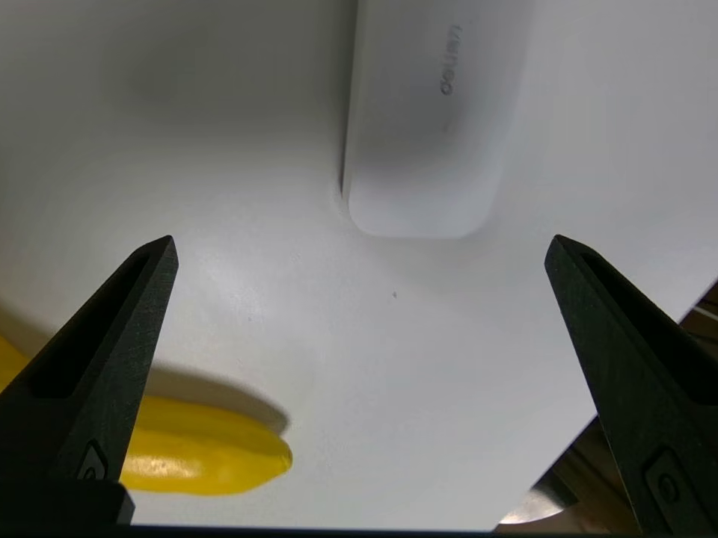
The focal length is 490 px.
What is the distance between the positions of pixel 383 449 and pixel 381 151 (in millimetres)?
166

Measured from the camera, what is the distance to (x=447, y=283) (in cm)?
24.4

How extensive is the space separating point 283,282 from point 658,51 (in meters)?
0.204

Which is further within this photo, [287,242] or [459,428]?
[459,428]

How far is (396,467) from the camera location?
0.899ft

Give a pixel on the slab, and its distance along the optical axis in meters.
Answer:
[430, 120], 0.184 meters

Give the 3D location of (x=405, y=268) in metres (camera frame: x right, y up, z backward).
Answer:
(0.022, 0.000, -0.235)

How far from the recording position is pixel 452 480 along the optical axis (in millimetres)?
288

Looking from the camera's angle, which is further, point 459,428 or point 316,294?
point 459,428

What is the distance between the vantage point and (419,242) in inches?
9.15

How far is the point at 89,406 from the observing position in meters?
0.069

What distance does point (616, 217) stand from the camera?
259 mm

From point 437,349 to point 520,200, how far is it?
8.4 cm

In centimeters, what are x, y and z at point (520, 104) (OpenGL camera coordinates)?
(7.2, 7.4, -22.4)

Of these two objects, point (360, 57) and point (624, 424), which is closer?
point (624, 424)

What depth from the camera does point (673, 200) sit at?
266mm

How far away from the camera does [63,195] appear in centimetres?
18.3

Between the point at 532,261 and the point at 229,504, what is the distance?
203 mm
